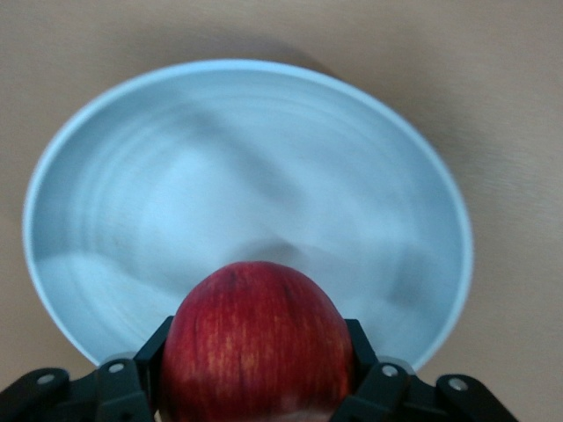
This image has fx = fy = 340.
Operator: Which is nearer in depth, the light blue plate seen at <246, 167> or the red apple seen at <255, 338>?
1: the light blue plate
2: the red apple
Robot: 2
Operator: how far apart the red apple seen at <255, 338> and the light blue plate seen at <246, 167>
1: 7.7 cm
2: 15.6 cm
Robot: 1
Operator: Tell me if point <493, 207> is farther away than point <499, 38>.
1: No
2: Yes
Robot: 2
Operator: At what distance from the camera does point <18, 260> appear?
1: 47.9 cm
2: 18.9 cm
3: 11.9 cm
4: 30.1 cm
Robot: 2
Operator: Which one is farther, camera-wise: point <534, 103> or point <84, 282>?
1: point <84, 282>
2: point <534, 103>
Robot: 1
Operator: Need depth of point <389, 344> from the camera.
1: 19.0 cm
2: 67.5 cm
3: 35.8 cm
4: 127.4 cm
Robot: 1
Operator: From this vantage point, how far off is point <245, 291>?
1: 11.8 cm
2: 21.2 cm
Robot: 1
